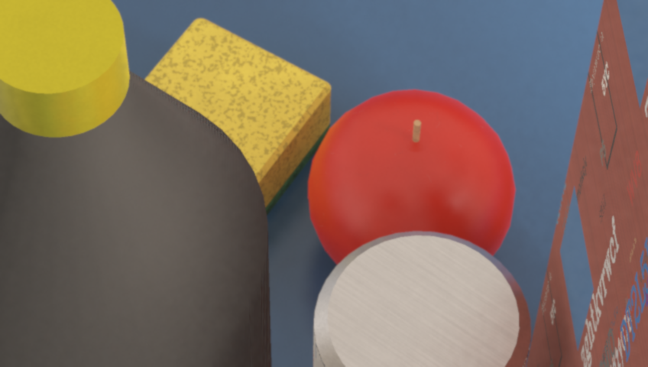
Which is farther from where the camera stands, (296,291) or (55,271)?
(296,291)

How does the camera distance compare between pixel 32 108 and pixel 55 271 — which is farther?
pixel 55 271

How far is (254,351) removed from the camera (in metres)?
0.49

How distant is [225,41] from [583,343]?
24.1cm

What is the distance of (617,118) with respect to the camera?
49.7 centimetres

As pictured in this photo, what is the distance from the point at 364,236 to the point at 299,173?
8.1 cm

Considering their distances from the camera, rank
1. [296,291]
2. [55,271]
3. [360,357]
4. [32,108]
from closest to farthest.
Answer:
[32,108], [55,271], [360,357], [296,291]

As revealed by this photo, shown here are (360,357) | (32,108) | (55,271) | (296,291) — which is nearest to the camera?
(32,108)

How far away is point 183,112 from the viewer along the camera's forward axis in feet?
1.49

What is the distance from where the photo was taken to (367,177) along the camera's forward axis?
2.230 feet

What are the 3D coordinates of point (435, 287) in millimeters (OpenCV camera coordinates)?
(34, 32, 590)

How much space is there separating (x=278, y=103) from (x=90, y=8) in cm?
32.9

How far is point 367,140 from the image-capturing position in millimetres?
685

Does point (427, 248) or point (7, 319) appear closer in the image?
point (7, 319)

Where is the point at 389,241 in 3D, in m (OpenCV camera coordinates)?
(0.020, 0.018, 0.598)

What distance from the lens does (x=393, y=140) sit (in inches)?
26.87

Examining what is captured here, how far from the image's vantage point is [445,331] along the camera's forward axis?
582 millimetres

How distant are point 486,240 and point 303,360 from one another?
3.25 inches

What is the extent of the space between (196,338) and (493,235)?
0.26 m

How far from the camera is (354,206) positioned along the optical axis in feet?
2.23

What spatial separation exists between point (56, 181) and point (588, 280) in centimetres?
18.9

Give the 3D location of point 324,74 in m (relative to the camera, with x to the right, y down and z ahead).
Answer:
(0.000, -0.044, 0.784)

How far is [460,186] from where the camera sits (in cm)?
67.8
